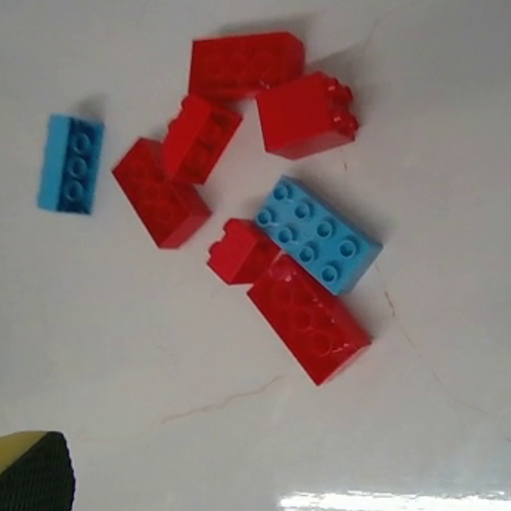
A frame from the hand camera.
In the camera image, which side of the red lego at [172, 208], right or left, is the one farther from the gripper?
a. right b. left
b
If a cursor moved straight across the picture from right to left, would it pass the red lego at [172, 208] before the blue lego at [335, 253]?
a. no b. yes
a
